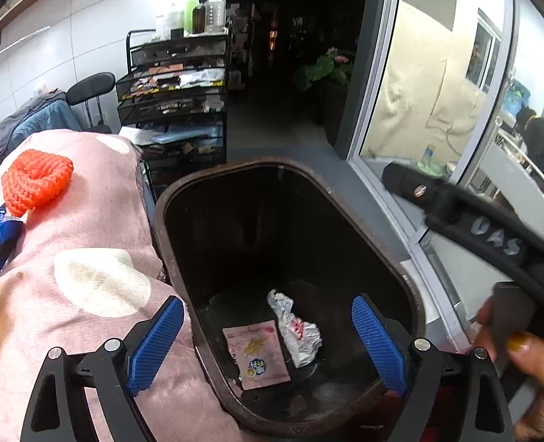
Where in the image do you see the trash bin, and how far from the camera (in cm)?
[176, 203], 25.8 cm

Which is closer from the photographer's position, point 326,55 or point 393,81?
point 393,81

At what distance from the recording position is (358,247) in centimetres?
26.0

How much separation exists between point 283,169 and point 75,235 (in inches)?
10.40

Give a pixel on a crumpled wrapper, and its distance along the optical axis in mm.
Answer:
[298,330], 372 mm

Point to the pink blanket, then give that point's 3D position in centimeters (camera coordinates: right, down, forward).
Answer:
(89, 225), at (-15.1, 0.2, 15.0)

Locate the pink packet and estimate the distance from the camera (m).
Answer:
(256,354), 0.398 m

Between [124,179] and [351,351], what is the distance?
402 mm

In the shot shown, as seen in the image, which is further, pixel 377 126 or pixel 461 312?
pixel 377 126

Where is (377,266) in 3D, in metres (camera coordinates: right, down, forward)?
(0.118, 0.050, 0.238)

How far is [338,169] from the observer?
1.547m

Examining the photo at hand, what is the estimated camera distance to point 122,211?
8.14 inches

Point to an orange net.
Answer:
(34, 180)

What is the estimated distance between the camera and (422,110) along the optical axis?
1.344 metres

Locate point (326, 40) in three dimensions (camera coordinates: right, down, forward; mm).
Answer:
(648, -2142, 2086)

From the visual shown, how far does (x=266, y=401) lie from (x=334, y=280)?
26.9 centimetres

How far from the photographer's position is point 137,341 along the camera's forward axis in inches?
2.71

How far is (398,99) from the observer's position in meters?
1.269

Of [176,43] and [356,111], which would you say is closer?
[176,43]

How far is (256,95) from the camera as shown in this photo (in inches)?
106.58

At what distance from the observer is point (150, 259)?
0.170 metres

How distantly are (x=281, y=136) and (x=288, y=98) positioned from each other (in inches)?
48.71
